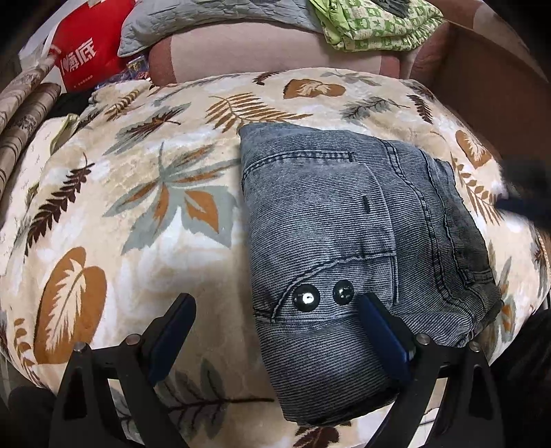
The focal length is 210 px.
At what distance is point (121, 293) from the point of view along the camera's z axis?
133 mm

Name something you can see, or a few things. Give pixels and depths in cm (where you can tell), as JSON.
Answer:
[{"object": "red bag", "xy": [86, 55]}, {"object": "pink cushion", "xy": [258, 48]}, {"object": "leaf-patterned blanket", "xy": [120, 206], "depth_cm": 18.1}, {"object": "brown panel", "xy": [488, 90]}, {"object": "grey quilted pillow", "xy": [193, 20]}, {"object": "grey-blue denim pants", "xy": [330, 220], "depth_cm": 11.4}]

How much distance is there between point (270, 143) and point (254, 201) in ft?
0.179

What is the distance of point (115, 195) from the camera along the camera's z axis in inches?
7.48

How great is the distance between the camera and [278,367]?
0.091 meters

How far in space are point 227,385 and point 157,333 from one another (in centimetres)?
6.9

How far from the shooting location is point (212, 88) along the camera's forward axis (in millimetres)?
348

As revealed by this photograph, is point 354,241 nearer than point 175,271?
Yes

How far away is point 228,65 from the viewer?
43.2 centimetres

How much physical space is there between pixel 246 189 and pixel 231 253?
4.9 centimetres

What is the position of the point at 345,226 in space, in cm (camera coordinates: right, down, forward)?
(3.9, -0.5, 11.2)

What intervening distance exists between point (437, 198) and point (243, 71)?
57.2cm

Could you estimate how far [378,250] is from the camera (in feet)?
0.354

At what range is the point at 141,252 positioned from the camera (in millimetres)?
154

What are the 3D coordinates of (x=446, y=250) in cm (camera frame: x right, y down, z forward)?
(12.6, 1.0, 11.7)

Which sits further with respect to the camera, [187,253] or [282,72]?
[282,72]

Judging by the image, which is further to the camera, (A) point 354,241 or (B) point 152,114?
(B) point 152,114

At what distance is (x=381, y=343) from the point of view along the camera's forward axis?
75 mm
